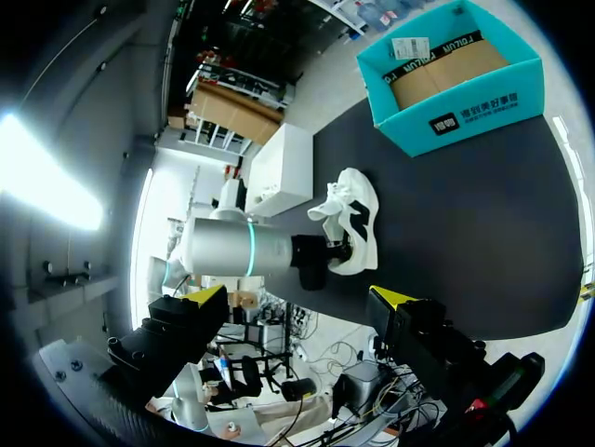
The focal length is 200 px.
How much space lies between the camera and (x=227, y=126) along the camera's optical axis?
3.45 meters

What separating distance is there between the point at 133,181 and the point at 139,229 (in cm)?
120.8

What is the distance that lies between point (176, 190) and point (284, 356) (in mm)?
4301

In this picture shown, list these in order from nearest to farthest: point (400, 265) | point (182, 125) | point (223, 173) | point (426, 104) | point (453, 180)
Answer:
point (426, 104) → point (453, 180) → point (400, 265) → point (182, 125) → point (223, 173)

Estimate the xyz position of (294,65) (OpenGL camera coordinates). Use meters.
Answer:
(-0.106, 3.427, -3.414)

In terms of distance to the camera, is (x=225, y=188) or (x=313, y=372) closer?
(x=313, y=372)

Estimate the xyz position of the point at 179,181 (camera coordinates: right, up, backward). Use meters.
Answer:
(-2.981, 0.963, -4.228)

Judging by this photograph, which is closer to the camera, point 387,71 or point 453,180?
point 453,180

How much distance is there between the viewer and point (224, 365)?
1454mm

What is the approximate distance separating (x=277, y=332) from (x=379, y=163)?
2.03m

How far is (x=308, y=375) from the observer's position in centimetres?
156.3

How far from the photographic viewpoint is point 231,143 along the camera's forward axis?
505.0 centimetres

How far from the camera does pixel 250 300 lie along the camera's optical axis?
279.5 cm

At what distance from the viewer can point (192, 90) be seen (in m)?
3.58

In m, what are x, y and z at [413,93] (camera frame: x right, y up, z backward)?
(0.312, 0.344, -0.389)

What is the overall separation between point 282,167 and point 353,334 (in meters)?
1.33

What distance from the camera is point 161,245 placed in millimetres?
3726

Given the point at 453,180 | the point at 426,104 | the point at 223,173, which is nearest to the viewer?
the point at 426,104

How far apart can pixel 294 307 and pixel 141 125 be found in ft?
16.87

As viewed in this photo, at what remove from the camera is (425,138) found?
1.060 ft

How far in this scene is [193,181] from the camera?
4084 millimetres

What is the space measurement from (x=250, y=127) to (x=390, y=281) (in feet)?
12.35

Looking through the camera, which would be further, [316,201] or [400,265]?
[316,201]
